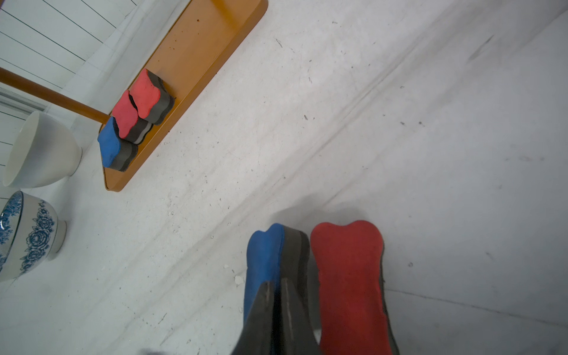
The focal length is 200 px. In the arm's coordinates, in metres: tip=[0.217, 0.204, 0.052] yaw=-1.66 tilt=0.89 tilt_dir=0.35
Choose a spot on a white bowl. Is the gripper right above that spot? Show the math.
White bowl: pixel (44, 158)
Where the gripper would land: (277, 291)
Offset right in the image ≈ -0.394 m
Offset up in the image ≈ 0.136 m
Image right, in the arm's axes = (cos(yaw), sin(yaw)) = (cos(-1.66), sin(-1.66)) = (-0.089, -0.996)
Image up, in the arm's axes = (-sin(yaw), cos(yaw)) = (0.996, -0.089)
Move = offset right * image right + offset up * image up = -0.394 * (-0.089, -0.996) + 0.136 * (0.996, -0.089) = (0.171, 0.380) m
New position = tip + move = (0.217, 0.204) + (0.171, 0.380) = (0.388, 0.584) m
Length of the move = sqrt(0.171^2 + 0.380^2) = 0.417 m
Lined up (within 0.02 m)? 0.417 >= 0.02, so no
